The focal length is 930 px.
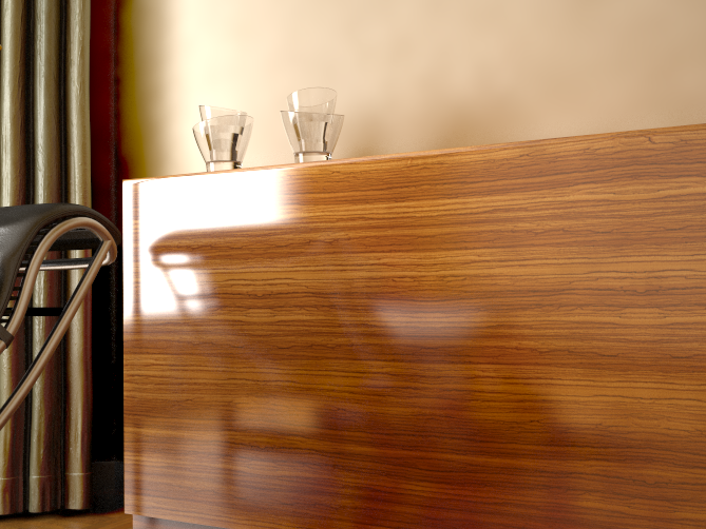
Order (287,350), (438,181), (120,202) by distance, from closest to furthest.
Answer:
(438,181)
(287,350)
(120,202)

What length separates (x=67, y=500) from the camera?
2.62 m

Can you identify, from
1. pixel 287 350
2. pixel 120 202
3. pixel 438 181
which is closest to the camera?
pixel 438 181

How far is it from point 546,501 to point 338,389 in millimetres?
482

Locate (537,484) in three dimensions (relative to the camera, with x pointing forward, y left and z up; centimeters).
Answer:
(177, -34, -41)

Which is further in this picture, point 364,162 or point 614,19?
point 614,19

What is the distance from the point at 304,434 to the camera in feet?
6.67

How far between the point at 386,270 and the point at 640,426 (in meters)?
0.58

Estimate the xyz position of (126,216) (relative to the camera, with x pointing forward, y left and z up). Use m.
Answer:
(2.29, 0.56, 0.12)

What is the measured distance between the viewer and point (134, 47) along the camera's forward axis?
2874 millimetres

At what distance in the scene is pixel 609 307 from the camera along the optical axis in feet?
5.58

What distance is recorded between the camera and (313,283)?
2019mm

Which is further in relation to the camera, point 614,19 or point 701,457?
point 614,19

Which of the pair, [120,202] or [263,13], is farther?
[120,202]

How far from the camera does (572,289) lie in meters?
1.74

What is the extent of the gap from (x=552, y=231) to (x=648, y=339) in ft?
0.85

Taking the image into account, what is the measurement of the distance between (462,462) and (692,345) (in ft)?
1.63

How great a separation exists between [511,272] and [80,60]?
1532 mm

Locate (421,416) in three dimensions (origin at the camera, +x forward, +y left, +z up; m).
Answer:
(1.89, -0.14, -0.30)

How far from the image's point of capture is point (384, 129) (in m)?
2.43

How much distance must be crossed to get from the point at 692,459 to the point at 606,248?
0.39 m

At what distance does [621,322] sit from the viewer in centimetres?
169

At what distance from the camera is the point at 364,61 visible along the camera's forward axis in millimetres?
2461
